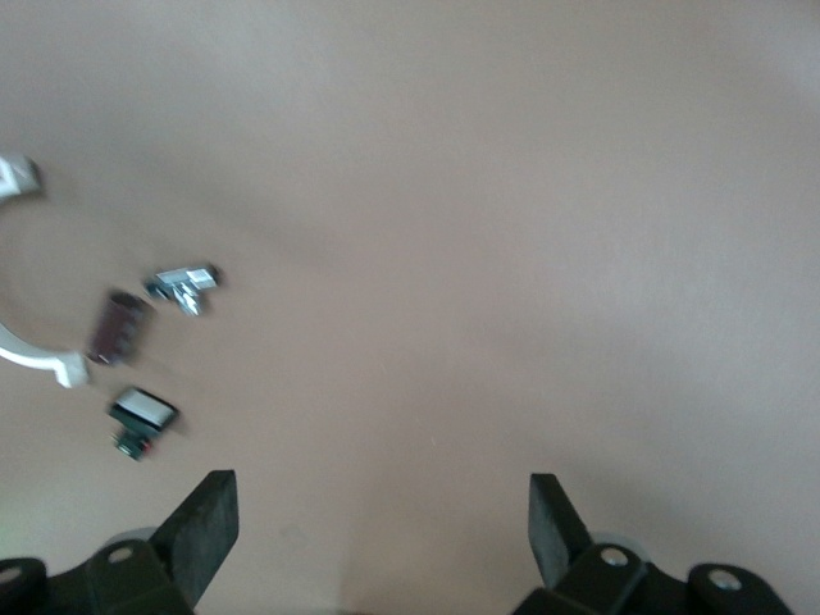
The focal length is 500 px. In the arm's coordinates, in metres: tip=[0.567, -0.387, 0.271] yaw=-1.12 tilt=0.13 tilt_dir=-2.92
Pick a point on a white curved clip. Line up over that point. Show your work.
White curved clip: at (18, 173)
Where the gripper would land: (411, 317)
Gap right in the picture ≈ -0.321 m
Gap up in the picture ≈ 0.130 m
Picture right, in the arm's axes = (cos(yaw), sin(yaw)) = (cos(-1.12), sin(-1.12)) = (0.436, -0.900)
Picture up, in the arm's axes = (-sin(yaw), cos(yaw)) = (0.900, 0.436)
Move = gap right × picture right + gap up × picture up = -0.321 × (0.436, -0.900) + 0.130 × (0.900, 0.436) = (-0.023, 0.346) m
Goal = tip + move = (0.567, -0.387) + (-0.023, 0.346) = (0.544, -0.041) m
Distance to move = √((-0.023)² + 0.346²) = 0.347 m
Lined up to begin with (within 0.02 m)? 0.347 ≥ 0.02, so no
